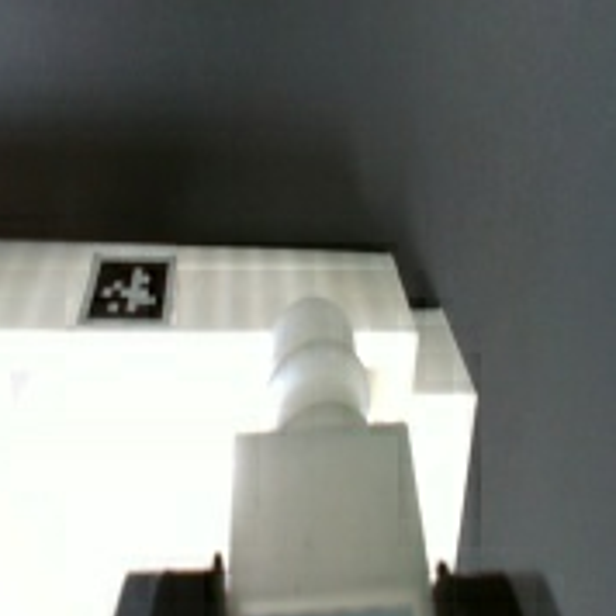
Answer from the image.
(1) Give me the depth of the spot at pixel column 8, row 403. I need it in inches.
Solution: Approximately 6.8in.
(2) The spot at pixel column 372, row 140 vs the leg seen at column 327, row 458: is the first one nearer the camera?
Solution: Nope.
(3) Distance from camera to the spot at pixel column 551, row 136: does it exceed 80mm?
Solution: Yep.
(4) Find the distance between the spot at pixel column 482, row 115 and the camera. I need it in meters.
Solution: Approximately 0.173m.
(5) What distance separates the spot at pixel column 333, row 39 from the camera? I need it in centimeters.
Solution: Approximately 16.0cm.
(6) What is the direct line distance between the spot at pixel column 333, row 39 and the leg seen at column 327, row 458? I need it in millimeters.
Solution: Approximately 92mm.
